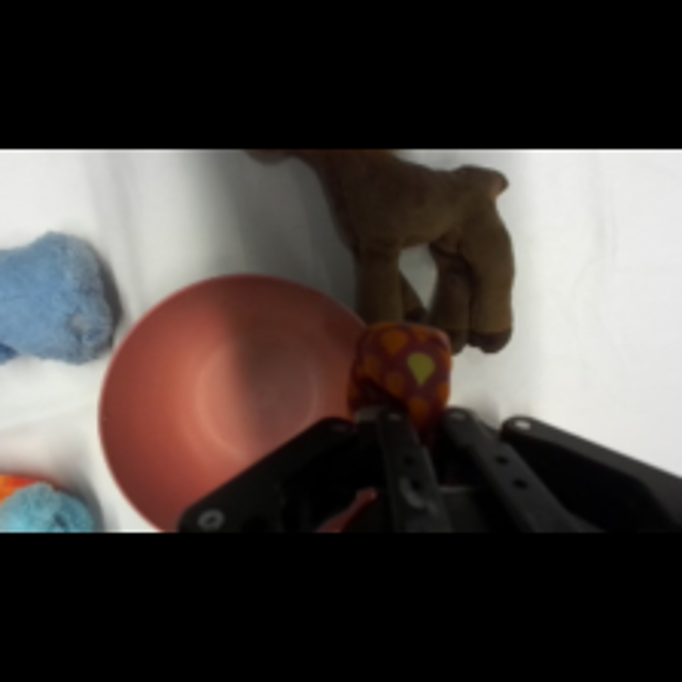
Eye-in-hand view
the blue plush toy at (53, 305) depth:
0.209 metres.
